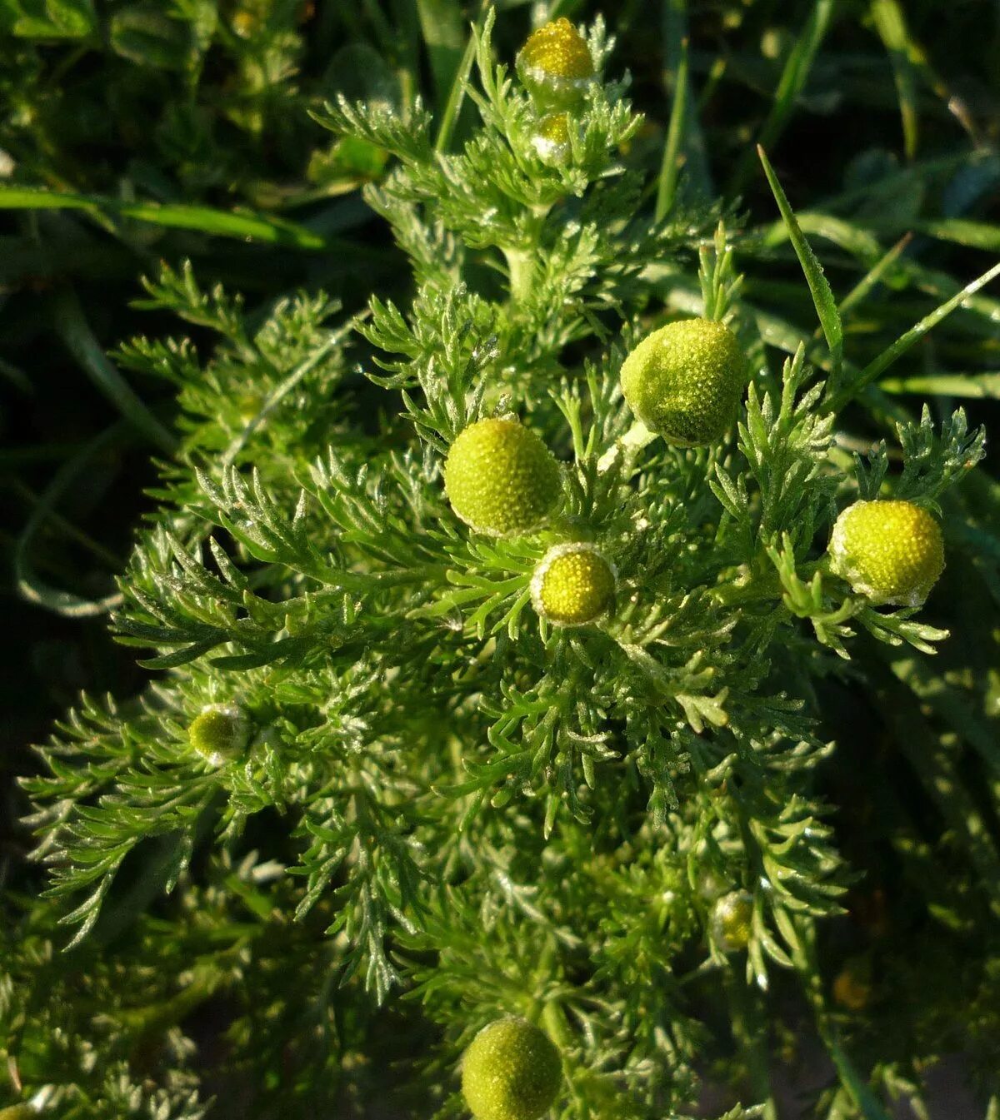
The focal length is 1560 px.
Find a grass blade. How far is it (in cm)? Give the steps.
Pixel: (811, 272)
Endpoints: (759, 146), (837, 375)
Apparent span = √((837 − 759)² + (375 − 146)²) = 242 px
Actual span ≈ 1.7 cm
Depth = focal length × actual span ÷ apparent span = 1560 × 1.7 ÷ 242 = 11.0 cm
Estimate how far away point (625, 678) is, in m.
0.108
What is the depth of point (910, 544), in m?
0.096
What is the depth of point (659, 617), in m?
0.106
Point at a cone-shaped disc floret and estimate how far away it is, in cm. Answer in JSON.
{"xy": [686, 380], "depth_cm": 10.1}
